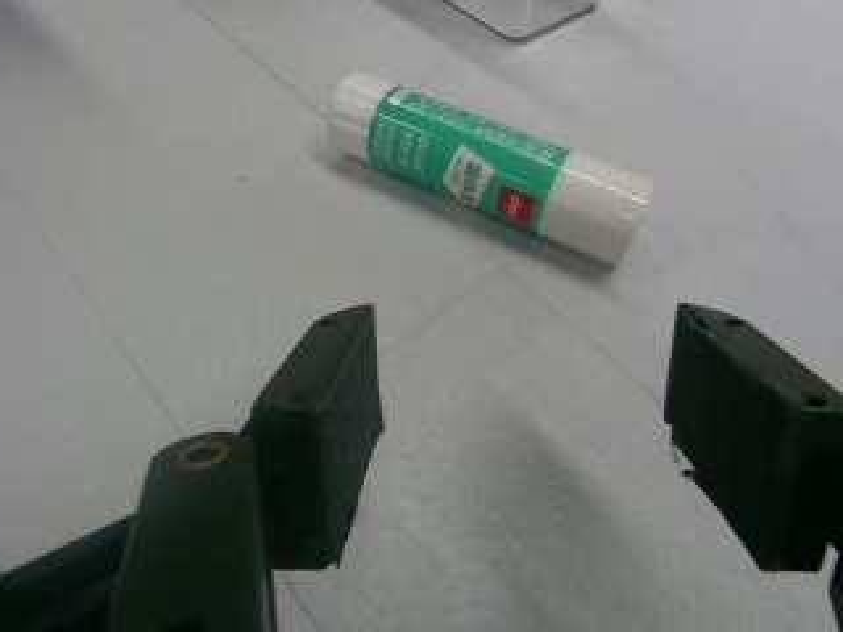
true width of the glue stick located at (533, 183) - 24 millimetres.
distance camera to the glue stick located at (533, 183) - 156 millimetres.
